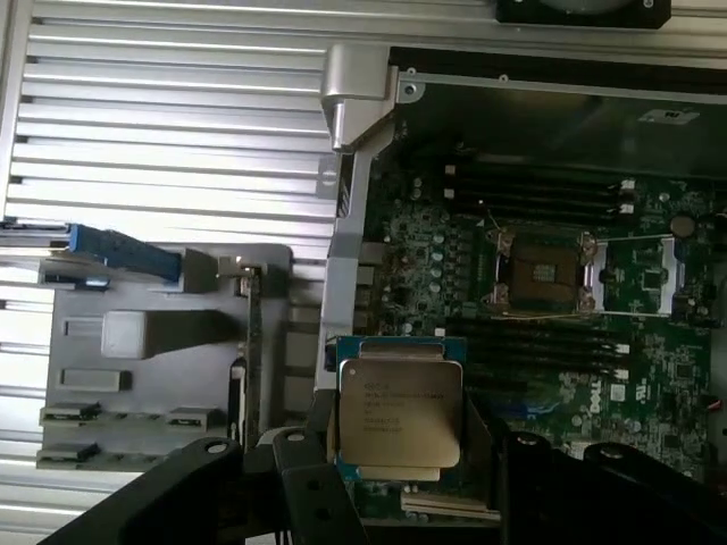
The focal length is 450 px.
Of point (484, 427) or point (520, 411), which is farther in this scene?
point (520, 411)

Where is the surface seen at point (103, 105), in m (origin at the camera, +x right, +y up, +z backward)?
(-0.253, 0.169, -0.432)

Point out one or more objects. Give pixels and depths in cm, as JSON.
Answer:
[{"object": "cpu", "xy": [400, 413], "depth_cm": 13.9}]

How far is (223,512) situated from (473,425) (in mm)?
72

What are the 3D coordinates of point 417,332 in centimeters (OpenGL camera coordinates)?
(4.7, -4.6, -38.0)

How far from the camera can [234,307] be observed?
1.314ft

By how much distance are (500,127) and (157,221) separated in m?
0.315

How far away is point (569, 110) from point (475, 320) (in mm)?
180

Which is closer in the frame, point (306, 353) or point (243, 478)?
point (243, 478)

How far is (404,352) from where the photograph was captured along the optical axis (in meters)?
0.143

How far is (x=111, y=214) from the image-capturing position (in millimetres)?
423

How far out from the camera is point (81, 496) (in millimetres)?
399

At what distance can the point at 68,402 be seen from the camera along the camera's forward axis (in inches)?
15.78

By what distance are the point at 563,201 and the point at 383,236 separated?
0.158m

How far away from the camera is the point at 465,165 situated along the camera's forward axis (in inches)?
14.93

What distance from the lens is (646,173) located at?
1.240 feet

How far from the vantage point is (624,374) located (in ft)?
1.213

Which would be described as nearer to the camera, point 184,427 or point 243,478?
point 243,478
